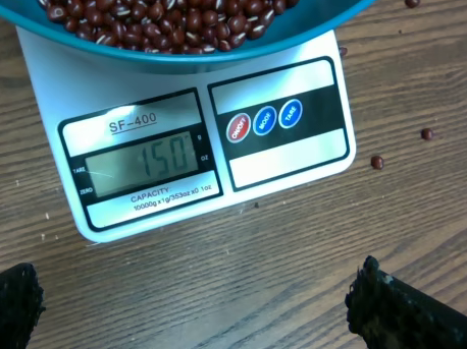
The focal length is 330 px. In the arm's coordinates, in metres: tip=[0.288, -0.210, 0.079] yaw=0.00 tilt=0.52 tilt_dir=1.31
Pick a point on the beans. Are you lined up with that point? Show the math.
Beans: at (161, 7)
Going straight down, the gripper lands at: (178, 234)
Gap right in the image ≈ -0.012 m
Gap up in the image ≈ 0.095 m
Image right, in the arm's axes = (cos(yaw), sin(yaw)) = (cos(0.00), sin(0.00)) = (1.000, 0.000)
Image up, in the arm's axes = (-sin(yaw), cos(yaw)) = (0.000, 1.000)
Move = gap right × image right + gap up × image up = -0.012 × (1.000, 0.000) + 0.095 × (0.000, 1.000) = (-0.012, 0.095) m
Goal = tip + move = (0.288, -0.210) + (-0.012, 0.095) = (0.276, -0.115) m
Distance to move = √((-0.012)² + 0.095²) = 0.096 m
Lined up (within 0.02 m)? 0.096 ≥ 0.02, so no
